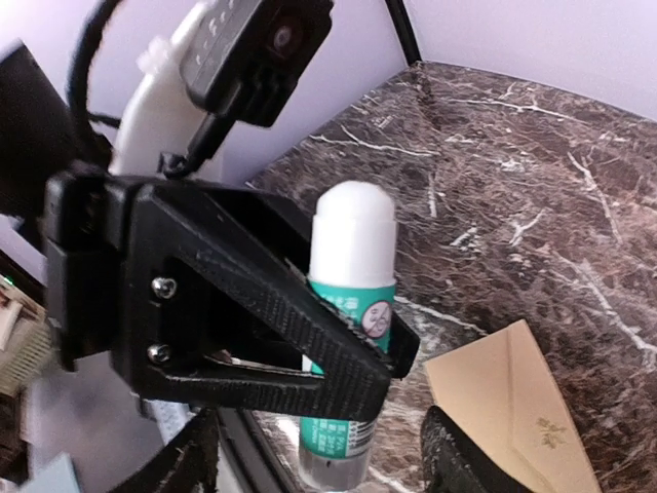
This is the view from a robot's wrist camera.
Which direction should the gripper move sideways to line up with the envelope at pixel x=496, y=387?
right
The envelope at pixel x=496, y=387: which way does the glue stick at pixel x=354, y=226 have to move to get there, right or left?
right
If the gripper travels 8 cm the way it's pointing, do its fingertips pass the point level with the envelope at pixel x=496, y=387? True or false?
False.
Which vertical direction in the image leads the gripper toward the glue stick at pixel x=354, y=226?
up
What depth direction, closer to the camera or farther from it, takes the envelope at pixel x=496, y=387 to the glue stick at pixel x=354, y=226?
closer
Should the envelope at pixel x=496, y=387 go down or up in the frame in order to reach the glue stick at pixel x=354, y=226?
up
